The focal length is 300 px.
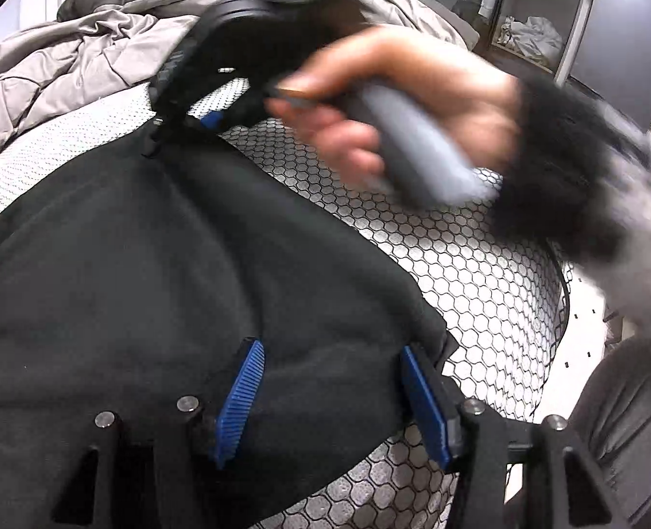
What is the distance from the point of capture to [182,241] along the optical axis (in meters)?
0.16

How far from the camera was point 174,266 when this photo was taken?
15.0 centimetres

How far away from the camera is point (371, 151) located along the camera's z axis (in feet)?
0.44

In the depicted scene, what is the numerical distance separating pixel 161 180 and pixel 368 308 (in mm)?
168

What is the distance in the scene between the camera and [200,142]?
0.614ft

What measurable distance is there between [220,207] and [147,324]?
0.08m

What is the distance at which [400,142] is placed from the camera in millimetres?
128

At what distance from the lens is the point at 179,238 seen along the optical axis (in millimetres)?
162

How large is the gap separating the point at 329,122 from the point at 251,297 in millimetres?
94

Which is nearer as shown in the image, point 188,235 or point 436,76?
point 436,76

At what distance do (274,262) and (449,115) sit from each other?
118 millimetres

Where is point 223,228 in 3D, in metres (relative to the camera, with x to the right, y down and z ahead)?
(-0.058, -0.021, 0.163)

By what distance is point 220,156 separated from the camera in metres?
0.18

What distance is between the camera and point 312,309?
14.0 centimetres

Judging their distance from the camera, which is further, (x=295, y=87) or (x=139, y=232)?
(x=139, y=232)

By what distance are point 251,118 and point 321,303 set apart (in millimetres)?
142

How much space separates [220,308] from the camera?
0.458 feet

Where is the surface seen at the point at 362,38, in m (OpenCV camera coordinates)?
(0.017, -0.109, 0.114)

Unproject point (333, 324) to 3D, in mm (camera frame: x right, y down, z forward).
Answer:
(4, 27, 136)

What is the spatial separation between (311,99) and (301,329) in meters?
0.11
